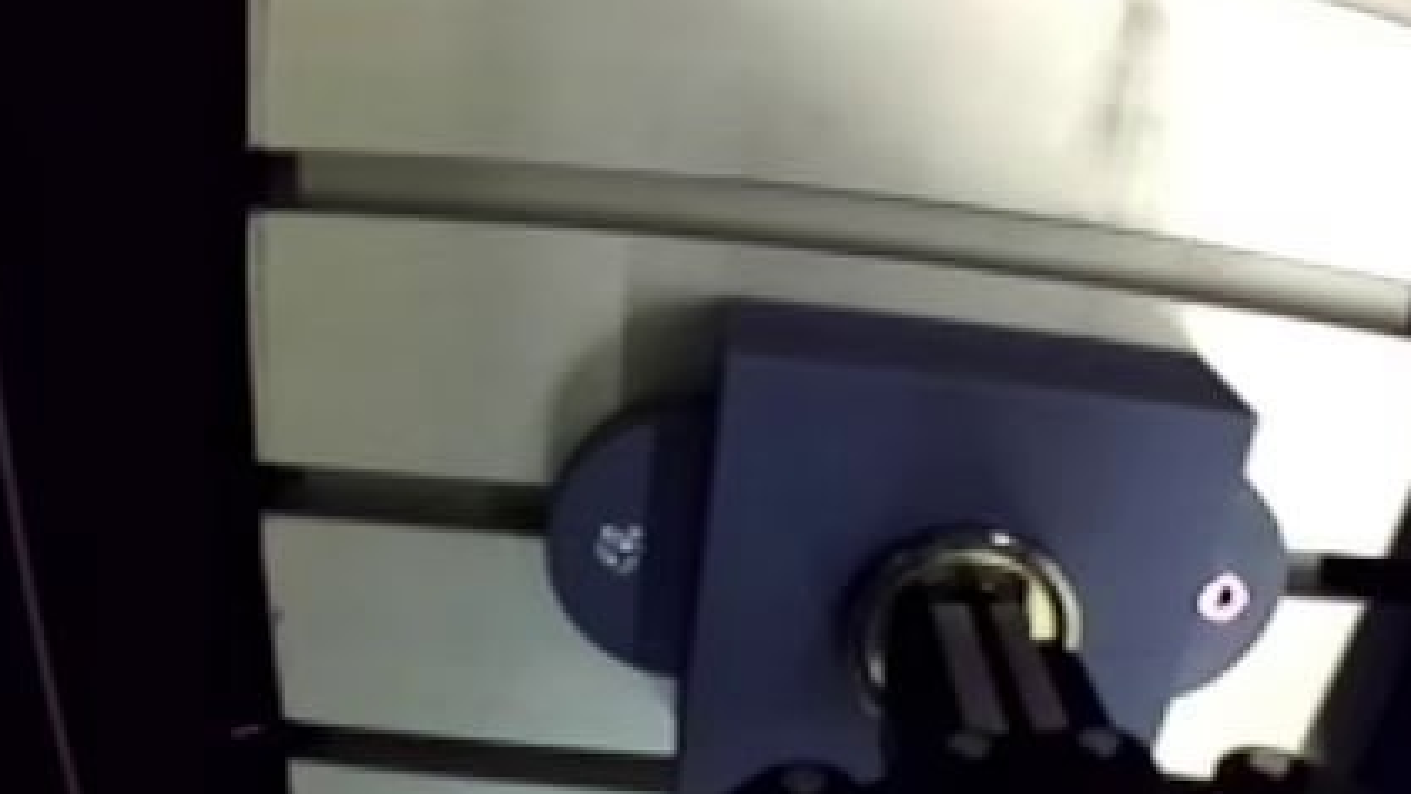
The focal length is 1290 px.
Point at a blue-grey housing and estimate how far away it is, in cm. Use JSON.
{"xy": [792, 474], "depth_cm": 17.0}
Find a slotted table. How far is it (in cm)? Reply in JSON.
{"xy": [675, 58], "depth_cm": 16.6}
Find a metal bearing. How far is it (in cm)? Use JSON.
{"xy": [903, 571], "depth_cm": 17.5}
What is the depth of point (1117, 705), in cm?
18.8
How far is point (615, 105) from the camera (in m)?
0.17
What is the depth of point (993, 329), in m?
0.18
